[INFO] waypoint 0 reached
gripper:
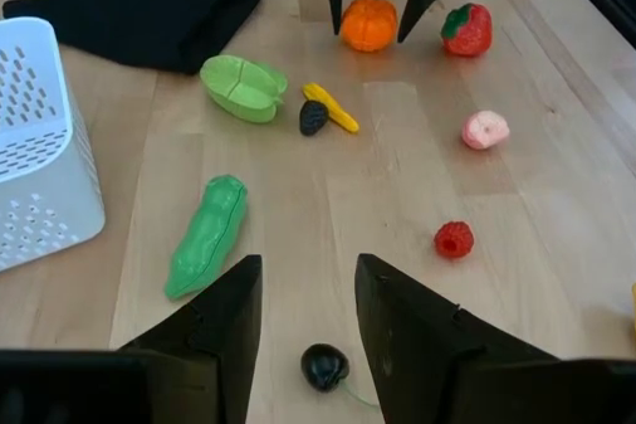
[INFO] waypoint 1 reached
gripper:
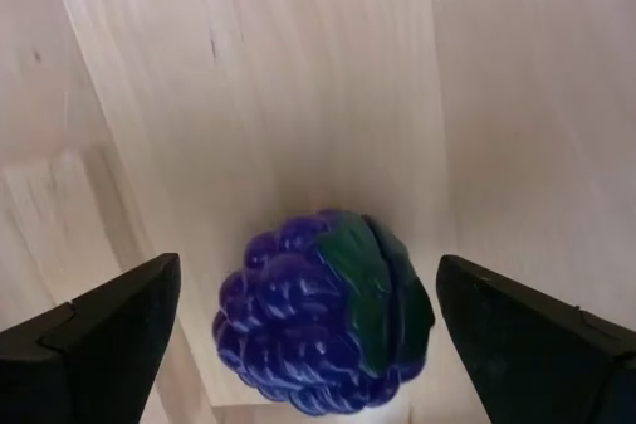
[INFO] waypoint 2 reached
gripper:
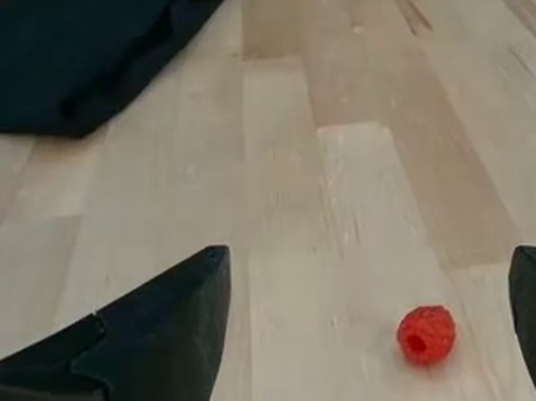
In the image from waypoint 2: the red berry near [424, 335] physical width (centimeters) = 2.5
